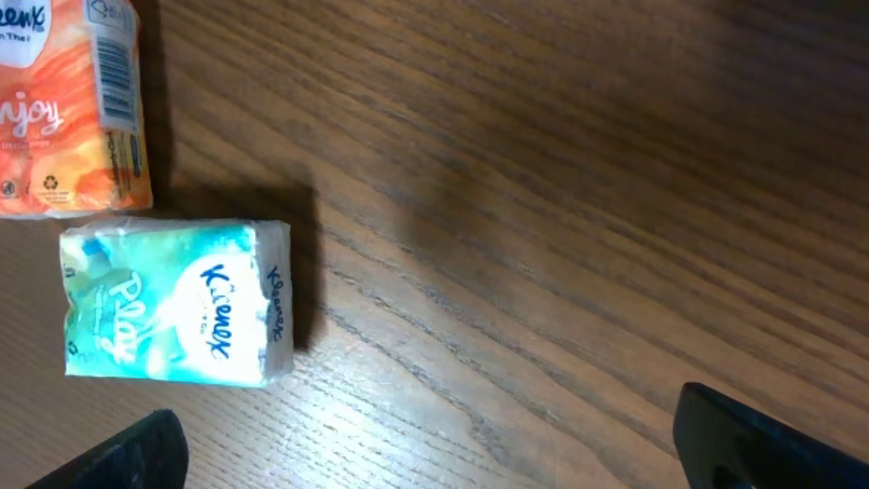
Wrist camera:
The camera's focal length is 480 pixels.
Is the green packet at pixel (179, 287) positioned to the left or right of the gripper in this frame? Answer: Left, I think.
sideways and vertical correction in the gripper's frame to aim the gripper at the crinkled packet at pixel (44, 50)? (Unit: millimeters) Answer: Shift 120 mm to the left and 70 mm up.
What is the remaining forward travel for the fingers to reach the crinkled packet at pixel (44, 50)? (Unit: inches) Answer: 3.7 in forward.
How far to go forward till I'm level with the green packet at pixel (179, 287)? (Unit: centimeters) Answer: About 5.7 cm.
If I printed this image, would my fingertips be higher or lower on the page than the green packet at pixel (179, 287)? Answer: In the image, the fingertips appear lower than the green packet at pixel (179, 287).
